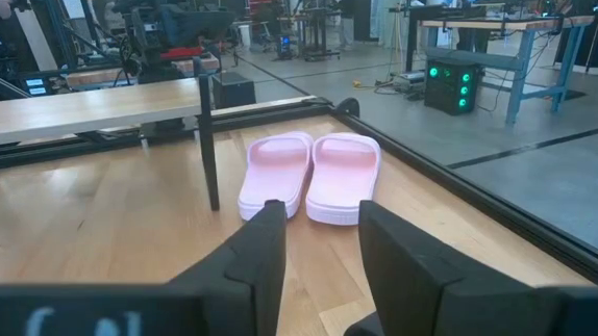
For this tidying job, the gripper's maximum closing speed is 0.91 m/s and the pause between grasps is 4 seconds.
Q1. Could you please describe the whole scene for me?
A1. A pair of pale pink slip-on shoes sits on a wood-look floor beside a low shelf with a light wooden top and a black leg. Dark gripper fingers reach in from the bottom of the view. Behind the black-edged platform is a workshop-like room with a grey floor, workbenches and various equipment.

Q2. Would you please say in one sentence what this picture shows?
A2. It shows a robot-style gripper facing a pair of pink slip-on shoes on a wood-look floor, with a cluttered workshop behind.

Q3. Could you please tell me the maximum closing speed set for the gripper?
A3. 0.91 m/s

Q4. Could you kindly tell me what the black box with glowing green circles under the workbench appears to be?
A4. It appears to be a computer tower with green-lit fans.

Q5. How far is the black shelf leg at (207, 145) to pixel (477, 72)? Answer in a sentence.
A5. As the crow flies, the black shelf leg at (207, 145) to pixel (477, 72) is 3.28 m.

